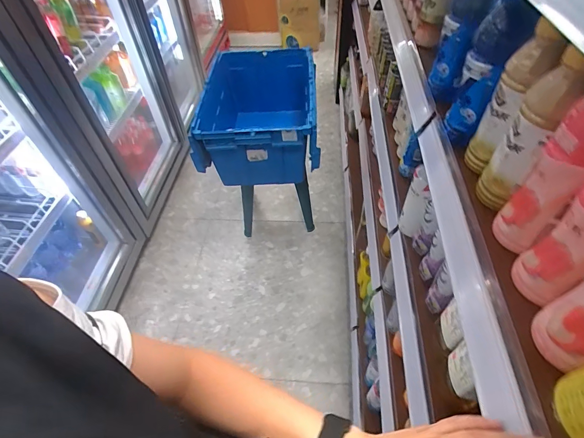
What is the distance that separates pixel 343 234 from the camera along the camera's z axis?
166.4cm

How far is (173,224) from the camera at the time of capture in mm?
1799

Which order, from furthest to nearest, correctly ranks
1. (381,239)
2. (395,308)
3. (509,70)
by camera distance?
(381,239) > (395,308) > (509,70)

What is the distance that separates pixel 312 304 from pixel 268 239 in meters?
0.41

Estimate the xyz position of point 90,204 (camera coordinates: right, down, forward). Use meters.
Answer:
(-0.808, -0.060, 1.353)

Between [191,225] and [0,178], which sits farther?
[191,225]

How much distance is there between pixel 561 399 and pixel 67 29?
1775 millimetres

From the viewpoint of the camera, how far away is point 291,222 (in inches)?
70.49

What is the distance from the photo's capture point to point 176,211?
6.061ft

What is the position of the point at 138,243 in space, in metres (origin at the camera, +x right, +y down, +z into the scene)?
(-0.717, 0.116, 1.574)

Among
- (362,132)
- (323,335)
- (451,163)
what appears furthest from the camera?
(362,132)

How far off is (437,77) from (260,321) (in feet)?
3.79

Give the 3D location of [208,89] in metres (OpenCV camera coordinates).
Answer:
(-0.320, -0.494, 1.288)

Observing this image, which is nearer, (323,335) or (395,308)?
(395,308)

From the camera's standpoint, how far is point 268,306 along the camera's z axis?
148.2 centimetres

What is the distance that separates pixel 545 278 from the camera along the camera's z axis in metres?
0.33

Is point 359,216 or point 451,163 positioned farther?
point 359,216

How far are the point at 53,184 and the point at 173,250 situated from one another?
602 millimetres

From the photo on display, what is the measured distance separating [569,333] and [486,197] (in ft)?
0.63

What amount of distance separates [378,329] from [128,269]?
1.16 m

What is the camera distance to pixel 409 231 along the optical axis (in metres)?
0.75

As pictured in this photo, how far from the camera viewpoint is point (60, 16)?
1.30 m

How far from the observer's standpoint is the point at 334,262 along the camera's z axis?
159.1 cm
